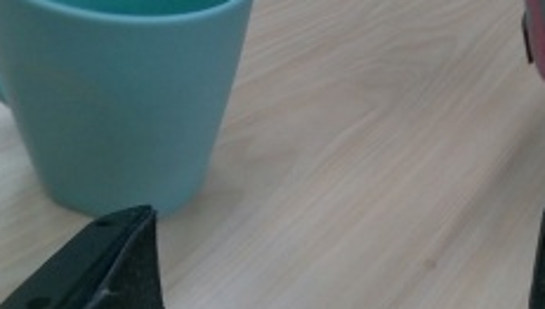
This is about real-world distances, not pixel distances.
pixel (138, 161) to pixel (364, 130) dist: 14.9 centimeters
pixel (218, 260) z distance from camera: 21.1 centimeters
pixel (442, 227) depth from viewpoint: 25.1 centimeters
pixel (364, 130) range from camera: 29.2 centimeters
3D distance between pixel (501, 218) and pixel (442, 227): 3.9 centimeters
pixel (71, 116) depth from viewpoint: 16.5 centimeters
3D distance between pixel (468, 218) and pixel (71, 116): 19.5 centimeters
distance camera to pixel (501, 218): 26.5 centimeters
